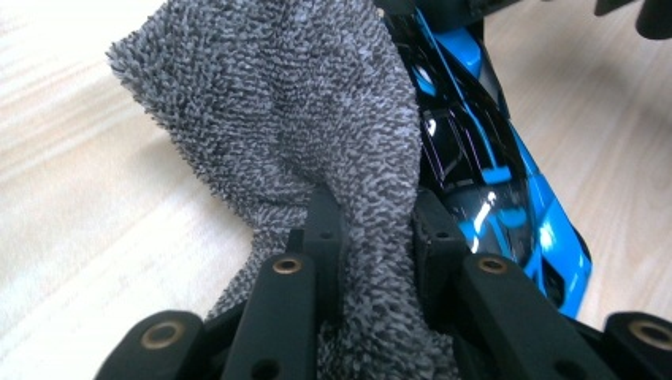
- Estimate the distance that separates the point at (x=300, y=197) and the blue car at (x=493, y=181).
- Roughly 6.8 cm.
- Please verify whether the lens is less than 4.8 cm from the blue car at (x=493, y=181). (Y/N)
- N.
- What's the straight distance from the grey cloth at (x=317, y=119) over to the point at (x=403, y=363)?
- Roughly 6.1 cm.
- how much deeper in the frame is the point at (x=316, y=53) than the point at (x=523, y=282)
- Roughly 2.6 cm.
